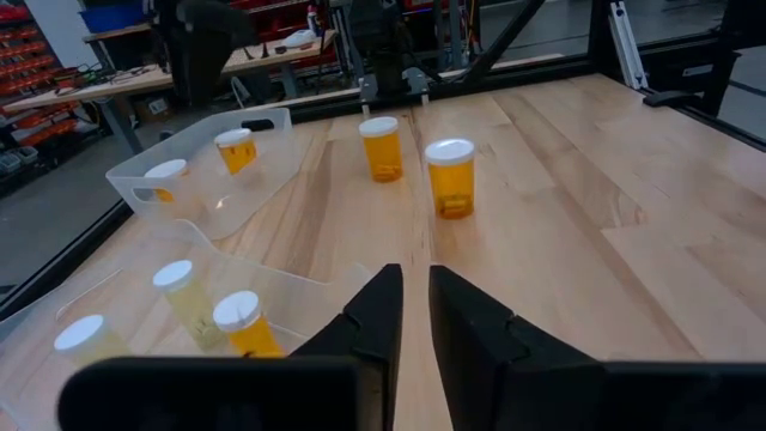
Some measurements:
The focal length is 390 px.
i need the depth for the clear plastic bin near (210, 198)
Measured from the camera, the clear plastic bin near (210, 198) is 0.434 m away.
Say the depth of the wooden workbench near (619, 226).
The estimated depth of the wooden workbench near (619, 226) from the camera is 0.327 m.
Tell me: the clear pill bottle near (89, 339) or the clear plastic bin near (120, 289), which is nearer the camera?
Out of the clear pill bottle near (89, 339) and the clear plastic bin near (120, 289), closest to the camera is the clear pill bottle.
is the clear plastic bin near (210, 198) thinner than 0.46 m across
Yes
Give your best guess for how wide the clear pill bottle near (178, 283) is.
A gripper closing on the clear pill bottle near (178, 283) needs an opening of about 0.025 m.
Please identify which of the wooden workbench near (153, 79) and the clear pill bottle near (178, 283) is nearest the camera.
In the comparison between the wooden workbench near (153, 79) and the clear pill bottle near (178, 283), the closer to the camera is the clear pill bottle.
